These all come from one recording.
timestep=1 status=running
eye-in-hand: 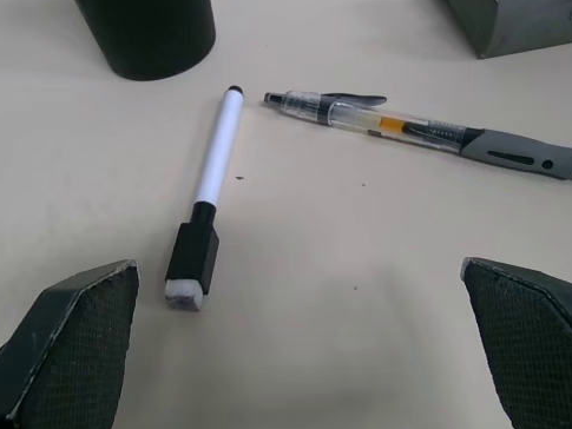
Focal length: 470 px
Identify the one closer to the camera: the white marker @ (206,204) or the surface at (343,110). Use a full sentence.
When the white marker @ (206,204) and the surface at (343,110) are compared by distance to the camera, the closer is the white marker @ (206,204).
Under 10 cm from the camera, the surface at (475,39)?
no
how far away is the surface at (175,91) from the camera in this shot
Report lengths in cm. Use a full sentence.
From where the picture was taken, the surface at (175,91) is about 22.9 cm away.
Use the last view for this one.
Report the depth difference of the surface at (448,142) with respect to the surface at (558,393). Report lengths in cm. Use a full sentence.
Compared with the surface at (558,393), the surface at (448,142) is farther from the lens by 11.2 cm.
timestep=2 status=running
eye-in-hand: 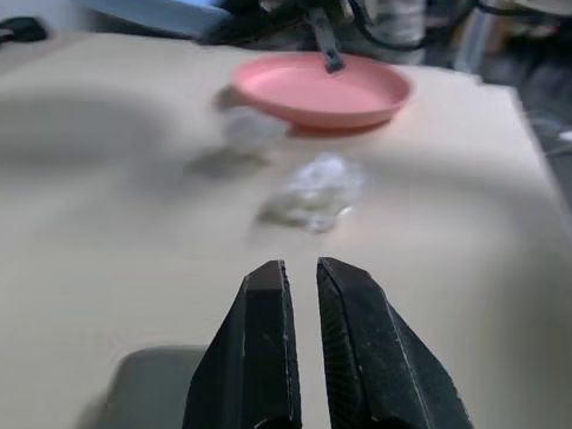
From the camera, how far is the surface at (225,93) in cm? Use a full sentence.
The range from the camera to the surface at (225,93) is 53.0 cm.
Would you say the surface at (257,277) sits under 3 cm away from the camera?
no
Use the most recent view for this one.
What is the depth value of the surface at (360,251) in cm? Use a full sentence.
The estimated depth of the surface at (360,251) from the camera is 30.4 cm.
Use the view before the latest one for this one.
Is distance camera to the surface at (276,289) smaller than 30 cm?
yes
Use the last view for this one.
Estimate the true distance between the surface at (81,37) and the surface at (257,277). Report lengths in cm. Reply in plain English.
Straight-line distance, the surface at (81,37) to the surface at (257,277): 80.6 cm.
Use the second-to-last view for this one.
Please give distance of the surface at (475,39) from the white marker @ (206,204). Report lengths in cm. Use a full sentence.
Measured point to point, the surface at (475,39) and the white marker @ (206,204) are 15.1 cm apart.
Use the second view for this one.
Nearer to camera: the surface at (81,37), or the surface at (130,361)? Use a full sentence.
Of the surface at (81,37) and the surface at (130,361), the camera is closer to the surface at (130,361).
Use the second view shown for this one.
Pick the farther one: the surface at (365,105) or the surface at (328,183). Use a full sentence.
Comparing the surface at (328,183) and the surface at (365,105), the more distant object is the surface at (365,105).
